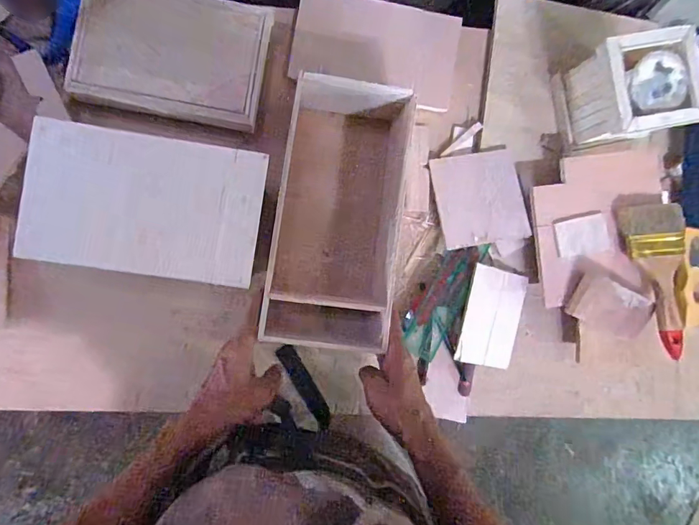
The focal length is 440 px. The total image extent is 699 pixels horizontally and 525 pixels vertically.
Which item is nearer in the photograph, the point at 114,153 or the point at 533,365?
the point at 114,153

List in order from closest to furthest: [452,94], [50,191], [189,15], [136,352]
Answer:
[50,191] → [189,15] → [136,352] → [452,94]

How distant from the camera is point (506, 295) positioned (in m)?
0.59

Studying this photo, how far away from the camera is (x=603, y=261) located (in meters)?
0.58

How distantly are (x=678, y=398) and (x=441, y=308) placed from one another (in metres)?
0.37

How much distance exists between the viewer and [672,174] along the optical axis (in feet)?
2.12

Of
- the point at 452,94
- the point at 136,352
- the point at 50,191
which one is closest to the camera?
the point at 50,191

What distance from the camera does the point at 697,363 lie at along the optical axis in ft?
2.13

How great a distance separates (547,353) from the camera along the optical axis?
24.38 inches

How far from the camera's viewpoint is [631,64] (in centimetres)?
52.6

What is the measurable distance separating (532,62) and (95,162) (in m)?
0.57

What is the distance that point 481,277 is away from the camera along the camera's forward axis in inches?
22.45

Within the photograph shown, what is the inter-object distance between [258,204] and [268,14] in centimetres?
25.5

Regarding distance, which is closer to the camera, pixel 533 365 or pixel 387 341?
pixel 387 341

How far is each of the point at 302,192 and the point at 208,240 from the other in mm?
182

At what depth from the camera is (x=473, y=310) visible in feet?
1.88

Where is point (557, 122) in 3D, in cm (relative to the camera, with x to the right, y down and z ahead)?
(28.1, -19.1, 61.4)

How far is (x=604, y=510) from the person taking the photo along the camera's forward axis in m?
1.51

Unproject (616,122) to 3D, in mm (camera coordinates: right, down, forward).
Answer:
(308, -163, 527)

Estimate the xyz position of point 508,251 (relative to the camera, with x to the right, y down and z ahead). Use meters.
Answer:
(0.212, -0.016, 0.601)

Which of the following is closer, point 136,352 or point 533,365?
point 136,352

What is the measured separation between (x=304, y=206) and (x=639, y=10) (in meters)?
0.64

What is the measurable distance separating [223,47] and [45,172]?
0.24 metres
